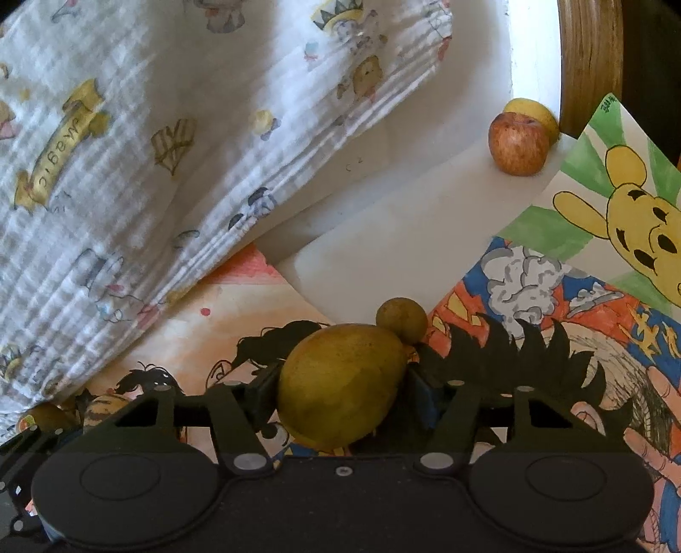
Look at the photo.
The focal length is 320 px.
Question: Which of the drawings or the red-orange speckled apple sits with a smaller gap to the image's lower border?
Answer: The drawings.

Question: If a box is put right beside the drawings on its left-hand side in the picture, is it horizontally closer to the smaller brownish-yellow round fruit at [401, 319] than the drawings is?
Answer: Yes.

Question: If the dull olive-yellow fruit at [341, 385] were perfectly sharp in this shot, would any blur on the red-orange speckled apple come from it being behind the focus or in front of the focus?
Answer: Behind the focus.

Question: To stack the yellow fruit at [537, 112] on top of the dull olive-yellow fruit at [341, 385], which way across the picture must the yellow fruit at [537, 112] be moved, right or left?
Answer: Left.

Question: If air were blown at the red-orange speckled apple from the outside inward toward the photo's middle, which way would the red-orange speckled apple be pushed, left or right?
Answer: Left.

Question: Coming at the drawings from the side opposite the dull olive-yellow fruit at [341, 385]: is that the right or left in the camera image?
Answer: Right.

